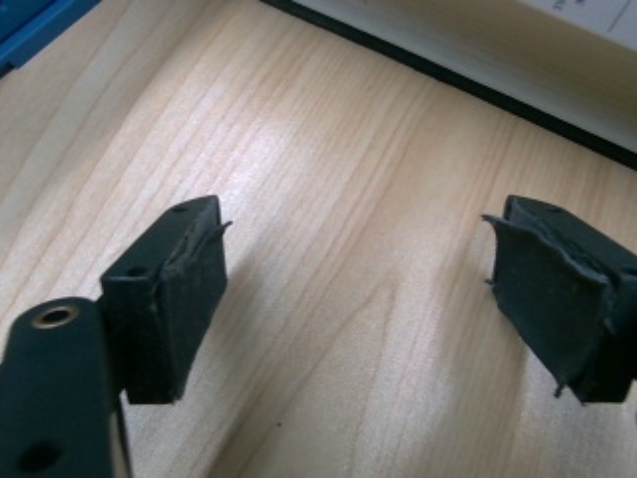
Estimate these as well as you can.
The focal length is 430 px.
| pixel 36,190 camera distance | 118 mm |
| camera range to pixel 265,405 | 93 mm |
| dist pixel 578,200 to pixel 265,405 | 95 mm |
| measured depth of pixel 578,200 | 113 mm |
| point-to-point distance pixel 28,206–pixel 405,363 | 105 mm |
